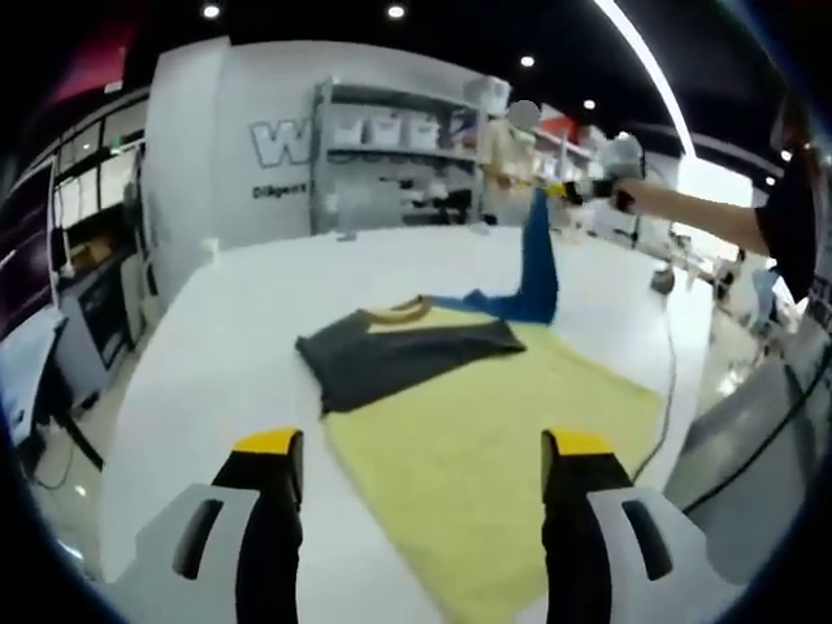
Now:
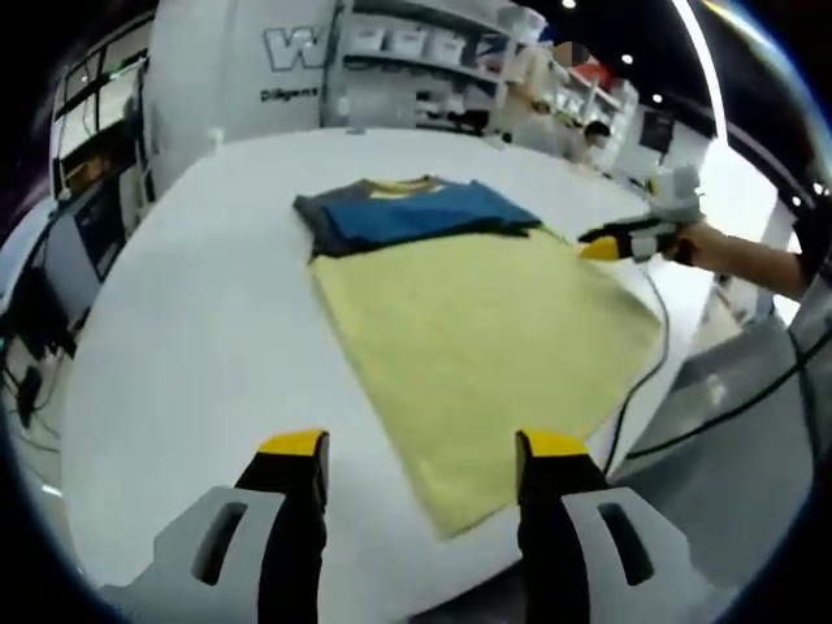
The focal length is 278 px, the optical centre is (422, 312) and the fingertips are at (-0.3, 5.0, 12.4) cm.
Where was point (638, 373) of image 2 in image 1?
[642, 456]
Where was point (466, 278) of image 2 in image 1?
[468, 417]
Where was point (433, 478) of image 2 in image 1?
[458, 599]
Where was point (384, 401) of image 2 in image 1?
[408, 548]
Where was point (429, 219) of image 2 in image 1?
[426, 356]
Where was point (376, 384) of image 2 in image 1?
[399, 536]
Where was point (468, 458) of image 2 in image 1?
[488, 578]
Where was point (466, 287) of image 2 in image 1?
[469, 427]
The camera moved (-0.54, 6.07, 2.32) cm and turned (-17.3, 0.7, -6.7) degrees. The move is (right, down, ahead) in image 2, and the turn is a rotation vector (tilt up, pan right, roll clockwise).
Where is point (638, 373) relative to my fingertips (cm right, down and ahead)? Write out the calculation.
In image 1: (642, 456)
Lens distortion: too large to triangulate
Depth ≈ 21.8 cm
Right of the camera ≈ 22.5 cm
Down from the camera ≈ 6.4 cm
From the fingertips = (right, down, depth) - fingertips = (22.5, 6.4, 21.8) - (-0.3, 5.0, 12.4) = (22.8, 1.4, 9.4) cm
Between the fingers? no
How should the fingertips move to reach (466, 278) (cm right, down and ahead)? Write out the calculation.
In image 1: (468, 417)
Lens distortion: too large to triangulate
Depth ≈ 26.7 cm
Right of the camera = (x - centre x) * depth / focal length = (466 - 422) * 26.7 / 278 = 4.2 cm
Down from the camera = (y - centre y) * depth / focal length = (278 - 312) * 26.7 / 278 = -3.3 cm
From the fingertips = (right, down, depth) - fingertips = (4.2, -3.3, 26.7) - (-0.3, 5.0, 12.4) = (4.5, -8.3, 14.3) cm
Between the fingers? no
